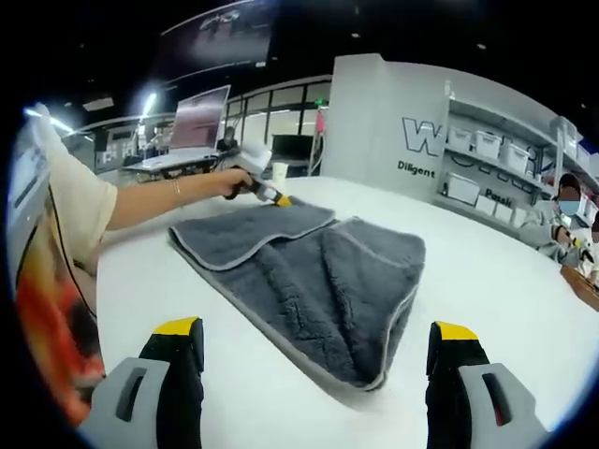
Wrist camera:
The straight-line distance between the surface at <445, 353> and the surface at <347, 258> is 0.209 metres.
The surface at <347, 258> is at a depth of 0.269 metres.
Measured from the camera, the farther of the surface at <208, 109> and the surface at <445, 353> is the surface at <208, 109>.
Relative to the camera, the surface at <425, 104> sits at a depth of 1.895 metres.
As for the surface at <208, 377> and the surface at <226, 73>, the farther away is the surface at <226, 73>.
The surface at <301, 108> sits 3.548 metres from the camera.
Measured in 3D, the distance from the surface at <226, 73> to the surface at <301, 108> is 2.588 metres.
